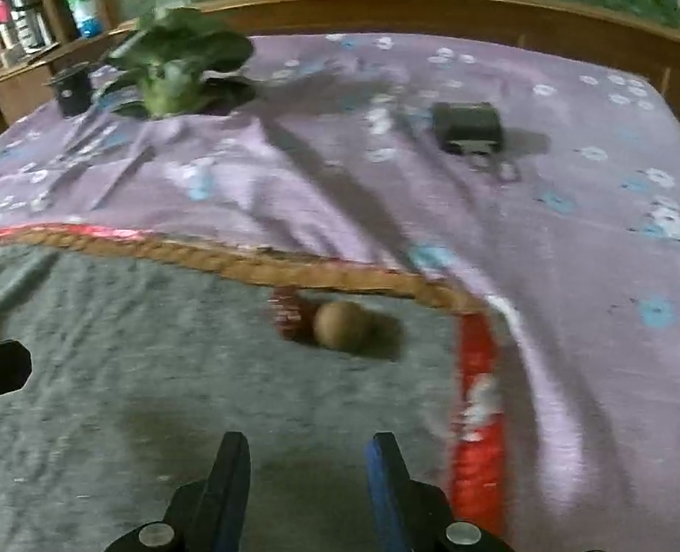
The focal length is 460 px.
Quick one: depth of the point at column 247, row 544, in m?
0.136 m

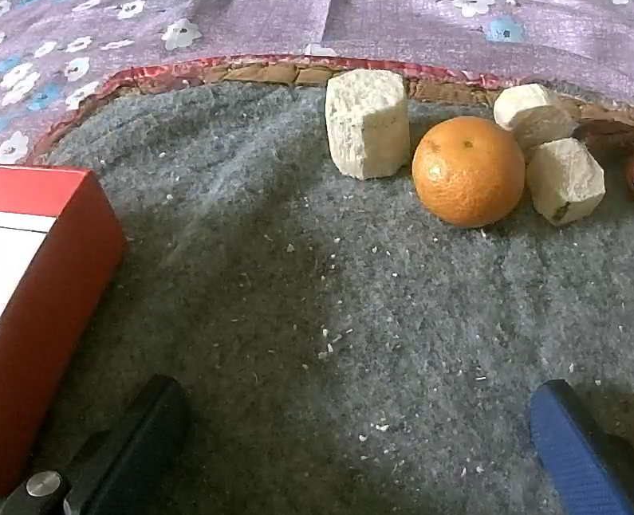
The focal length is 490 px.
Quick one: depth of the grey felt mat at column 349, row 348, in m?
0.124 m

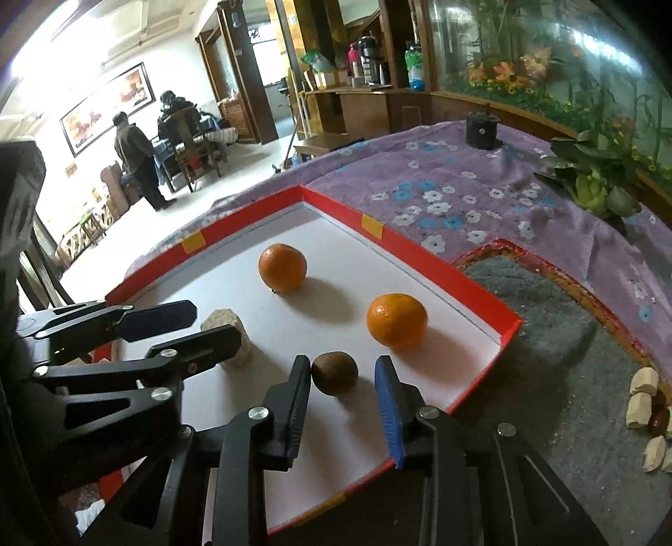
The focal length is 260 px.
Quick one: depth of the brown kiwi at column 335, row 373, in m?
0.119 m

